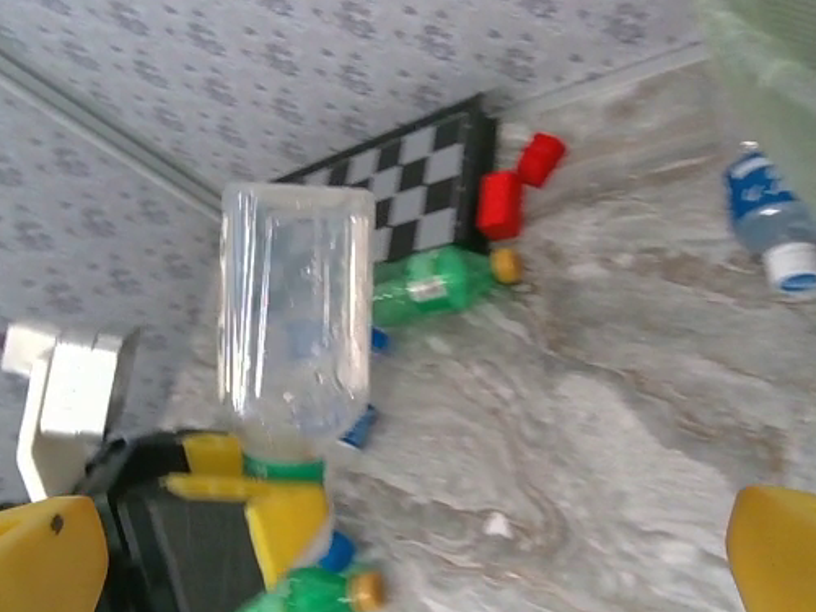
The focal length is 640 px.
Which vertical line of a 3x3 composition grid lies closer to the white cap at <792, 264>: left or right? Right
To fix the centring error on the blue-labelled bottle at <774, 225>, should the camera be rotated right or left? Right
In the camera image, if the gripper moves a little to the right, is it moving away from or toward the blue-labelled bottle at <774, 225>? Toward
